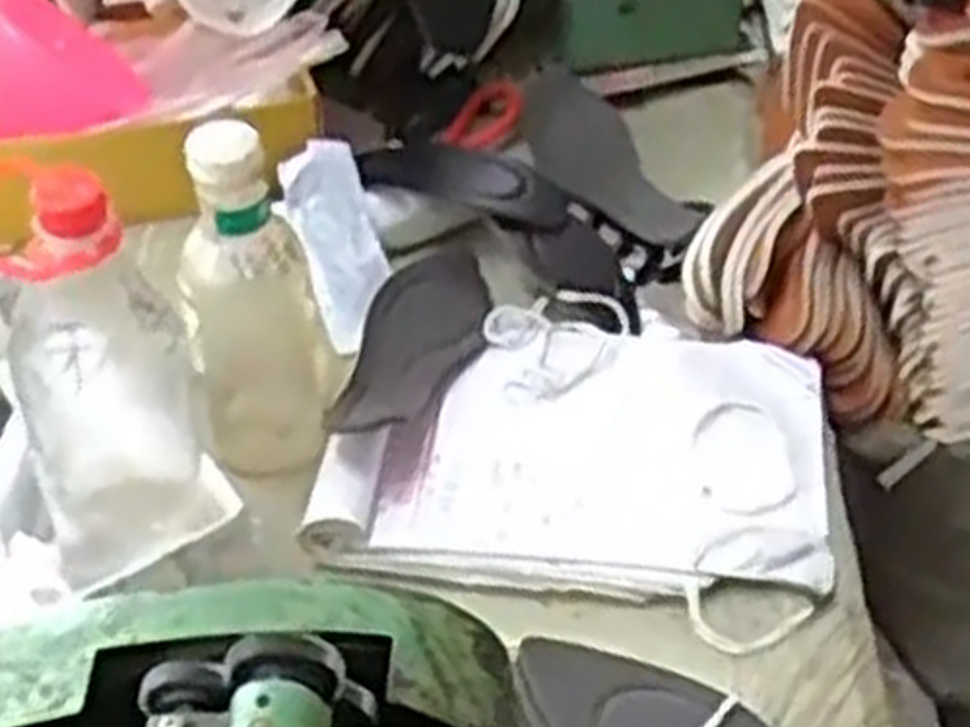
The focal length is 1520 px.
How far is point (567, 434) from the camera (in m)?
0.94
